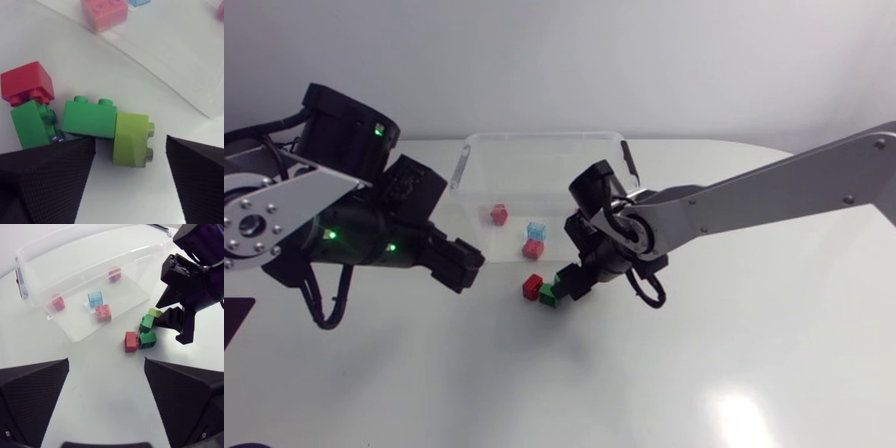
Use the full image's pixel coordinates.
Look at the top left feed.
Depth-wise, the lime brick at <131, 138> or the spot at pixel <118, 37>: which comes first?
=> the lime brick at <131, 138>
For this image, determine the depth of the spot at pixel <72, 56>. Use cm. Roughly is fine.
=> ~15 centimetres
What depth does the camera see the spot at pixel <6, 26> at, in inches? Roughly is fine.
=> ~6 inches
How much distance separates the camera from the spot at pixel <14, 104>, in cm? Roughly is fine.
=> ~12 centimetres
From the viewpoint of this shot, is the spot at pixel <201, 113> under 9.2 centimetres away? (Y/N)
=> N
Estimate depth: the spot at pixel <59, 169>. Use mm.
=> ~77 millimetres
